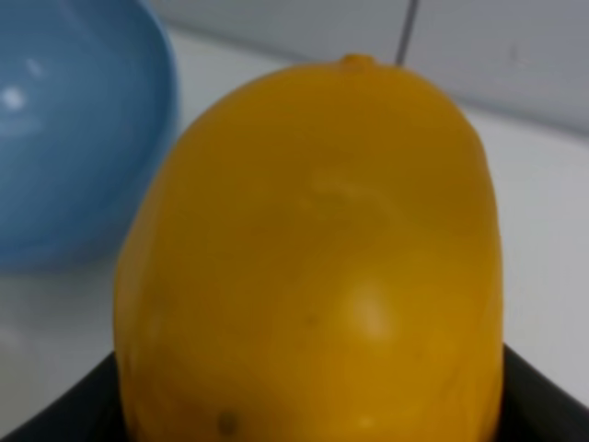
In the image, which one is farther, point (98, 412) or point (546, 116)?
point (546, 116)

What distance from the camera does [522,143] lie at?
43.2 centimetres

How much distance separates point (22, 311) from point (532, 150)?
38.7 cm

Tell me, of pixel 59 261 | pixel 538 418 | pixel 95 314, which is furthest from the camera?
pixel 95 314

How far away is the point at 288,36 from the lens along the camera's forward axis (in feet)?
1.353

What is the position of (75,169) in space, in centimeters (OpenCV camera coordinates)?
(-15.4, -3.9, 39.5)

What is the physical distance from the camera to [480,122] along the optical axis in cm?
43.8

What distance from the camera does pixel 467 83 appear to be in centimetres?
41.6

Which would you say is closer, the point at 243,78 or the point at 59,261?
the point at 59,261

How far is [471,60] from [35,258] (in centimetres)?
31.0

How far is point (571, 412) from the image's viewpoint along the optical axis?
94 mm

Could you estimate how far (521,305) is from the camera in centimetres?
38.3

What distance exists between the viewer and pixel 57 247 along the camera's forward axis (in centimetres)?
30.6

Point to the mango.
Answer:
(313, 259)

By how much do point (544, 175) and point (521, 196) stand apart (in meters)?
0.027

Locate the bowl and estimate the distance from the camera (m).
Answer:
[75,128], 0.406 m

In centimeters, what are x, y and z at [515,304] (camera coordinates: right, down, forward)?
(15.3, 5.5, 38.3)

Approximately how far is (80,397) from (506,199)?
0.373 m

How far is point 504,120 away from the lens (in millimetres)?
439
